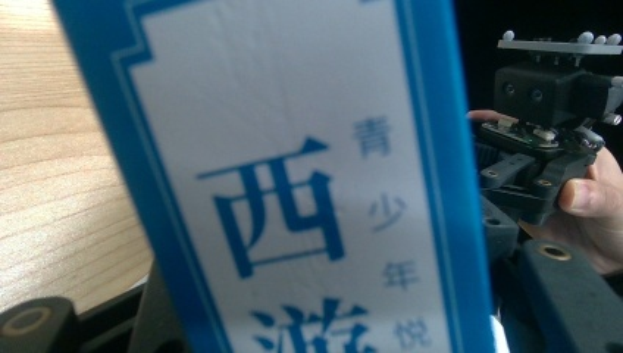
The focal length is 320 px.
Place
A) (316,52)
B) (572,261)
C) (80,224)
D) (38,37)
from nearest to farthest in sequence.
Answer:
(316,52) → (572,261) → (80,224) → (38,37)

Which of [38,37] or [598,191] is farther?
[598,191]

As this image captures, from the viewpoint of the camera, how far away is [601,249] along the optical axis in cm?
20.3

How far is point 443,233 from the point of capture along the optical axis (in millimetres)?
46

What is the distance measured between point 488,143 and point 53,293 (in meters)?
0.233

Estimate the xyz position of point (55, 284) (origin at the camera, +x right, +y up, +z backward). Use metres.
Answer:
(-0.089, -0.038, -0.110)

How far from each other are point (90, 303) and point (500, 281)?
13.2 cm

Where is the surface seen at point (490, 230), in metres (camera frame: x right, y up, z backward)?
(0.042, -0.013, -0.074)

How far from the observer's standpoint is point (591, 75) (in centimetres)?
16.9

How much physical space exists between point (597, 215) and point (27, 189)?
278 mm

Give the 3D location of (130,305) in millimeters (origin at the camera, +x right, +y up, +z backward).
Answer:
(-43, -30, -74)

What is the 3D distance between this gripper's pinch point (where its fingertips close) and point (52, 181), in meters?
0.114

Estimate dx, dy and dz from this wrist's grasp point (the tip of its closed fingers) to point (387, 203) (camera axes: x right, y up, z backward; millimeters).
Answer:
(0, 3, 68)

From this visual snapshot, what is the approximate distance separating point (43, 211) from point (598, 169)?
27.3 centimetres

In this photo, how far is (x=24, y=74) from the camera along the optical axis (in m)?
0.138

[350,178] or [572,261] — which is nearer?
[350,178]

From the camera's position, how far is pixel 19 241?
0.110 m

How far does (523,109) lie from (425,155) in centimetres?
19.5

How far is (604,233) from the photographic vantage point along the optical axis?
0.193 m

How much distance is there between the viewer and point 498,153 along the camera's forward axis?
0.196 metres

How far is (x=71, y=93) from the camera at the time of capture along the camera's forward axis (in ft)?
0.480

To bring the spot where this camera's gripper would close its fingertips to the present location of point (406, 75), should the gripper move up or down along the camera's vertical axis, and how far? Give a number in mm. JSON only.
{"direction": "up", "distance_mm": 19}

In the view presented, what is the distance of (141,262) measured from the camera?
13.1cm

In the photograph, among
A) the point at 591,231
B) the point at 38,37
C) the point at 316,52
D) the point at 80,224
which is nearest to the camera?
the point at 316,52

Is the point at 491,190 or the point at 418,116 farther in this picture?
the point at 491,190

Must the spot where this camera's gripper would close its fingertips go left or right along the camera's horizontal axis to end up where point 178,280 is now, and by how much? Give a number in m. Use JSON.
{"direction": "left", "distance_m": 0.030}

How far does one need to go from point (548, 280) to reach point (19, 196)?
0.163m
